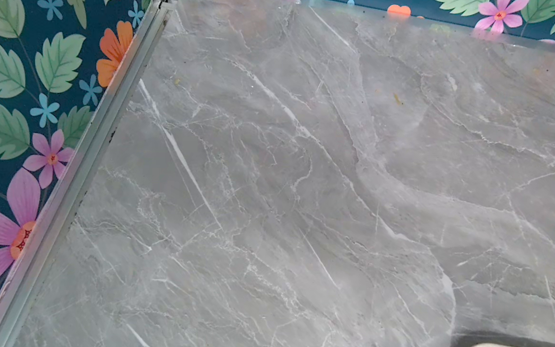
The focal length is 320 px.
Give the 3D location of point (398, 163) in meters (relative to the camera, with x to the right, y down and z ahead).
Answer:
(0.135, -0.009, 0.345)

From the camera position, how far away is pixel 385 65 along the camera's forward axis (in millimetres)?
407

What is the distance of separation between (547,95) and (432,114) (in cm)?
15.0

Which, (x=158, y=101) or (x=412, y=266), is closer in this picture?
(x=412, y=266)

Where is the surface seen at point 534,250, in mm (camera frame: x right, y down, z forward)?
(261, 72, 290)

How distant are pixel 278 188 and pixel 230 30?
0.721 feet

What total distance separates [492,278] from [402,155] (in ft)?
0.49

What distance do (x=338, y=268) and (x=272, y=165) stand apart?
0.13 meters

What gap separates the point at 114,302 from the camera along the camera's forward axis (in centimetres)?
30.7

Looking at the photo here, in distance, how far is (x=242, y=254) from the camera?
316mm

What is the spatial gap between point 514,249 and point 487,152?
107mm

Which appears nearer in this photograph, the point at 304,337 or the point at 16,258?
the point at 304,337

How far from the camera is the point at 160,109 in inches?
15.75

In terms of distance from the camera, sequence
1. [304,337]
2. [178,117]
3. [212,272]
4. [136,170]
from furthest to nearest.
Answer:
[178,117], [136,170], [212,272], [304,337]

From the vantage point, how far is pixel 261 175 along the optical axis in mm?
352

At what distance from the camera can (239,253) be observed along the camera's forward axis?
1.040 feet

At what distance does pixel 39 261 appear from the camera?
343 millimetres

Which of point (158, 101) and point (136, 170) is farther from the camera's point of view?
point (158, 101)

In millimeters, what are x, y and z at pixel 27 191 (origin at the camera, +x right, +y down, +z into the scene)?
(-273, 22, 393)

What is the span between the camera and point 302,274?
0.990 ft

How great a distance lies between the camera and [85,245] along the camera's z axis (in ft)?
1.10

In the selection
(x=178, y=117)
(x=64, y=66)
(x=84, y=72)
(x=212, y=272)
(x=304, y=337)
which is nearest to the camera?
(x=304, y=337)

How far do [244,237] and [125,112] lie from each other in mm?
201
